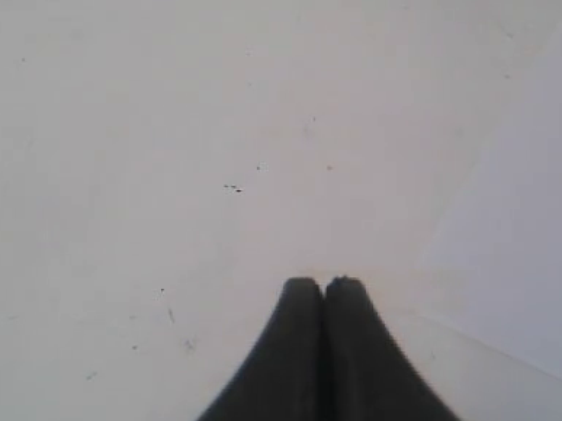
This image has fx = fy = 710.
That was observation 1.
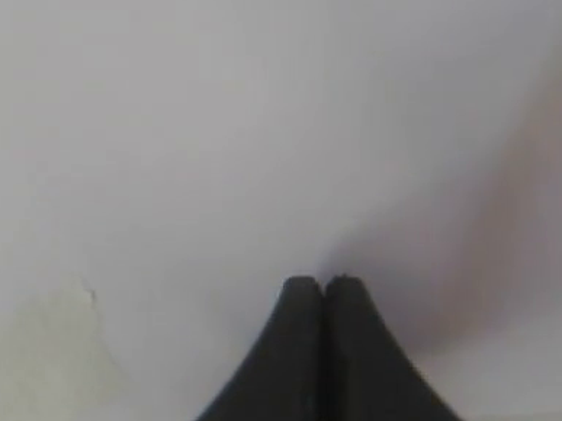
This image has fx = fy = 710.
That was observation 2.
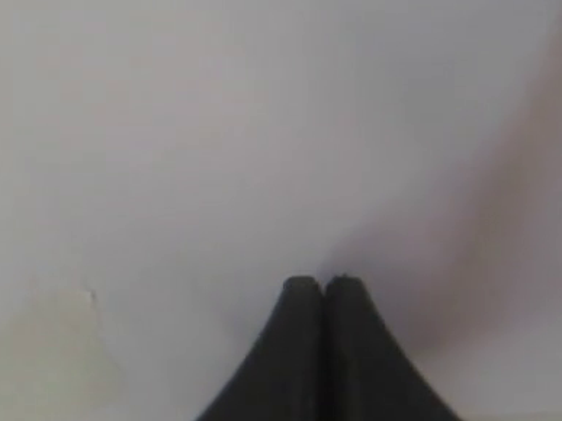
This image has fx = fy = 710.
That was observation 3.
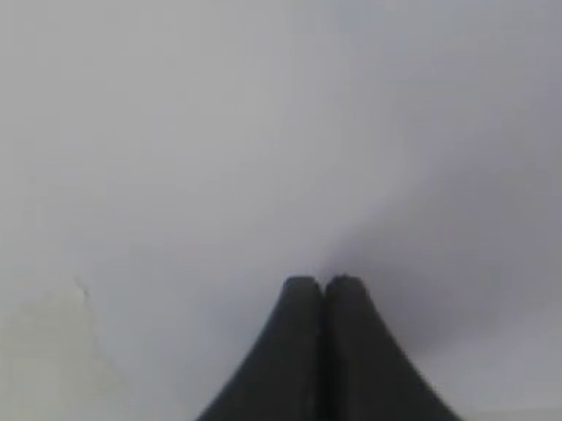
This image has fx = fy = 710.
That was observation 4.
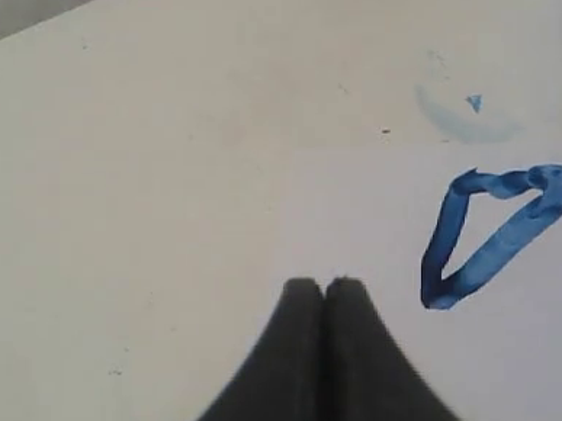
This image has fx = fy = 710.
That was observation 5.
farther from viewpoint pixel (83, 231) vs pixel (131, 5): pixel (131, 5)
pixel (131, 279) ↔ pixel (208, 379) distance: 11 cm
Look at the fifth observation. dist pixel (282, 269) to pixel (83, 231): 17 cm
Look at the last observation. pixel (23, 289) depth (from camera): 56 cm
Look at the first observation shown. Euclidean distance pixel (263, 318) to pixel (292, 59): 17 cm
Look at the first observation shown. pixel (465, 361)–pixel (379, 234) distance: 7 cm
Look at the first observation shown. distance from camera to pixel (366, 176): 32 cm
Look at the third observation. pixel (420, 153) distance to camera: 13 cm
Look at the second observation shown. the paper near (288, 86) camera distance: 13 cm
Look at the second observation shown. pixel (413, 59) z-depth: 13 cm
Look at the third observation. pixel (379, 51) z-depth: 13 cm
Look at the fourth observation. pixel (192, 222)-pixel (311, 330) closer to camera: pixel (311, 330)
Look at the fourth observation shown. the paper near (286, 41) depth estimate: 12 cm
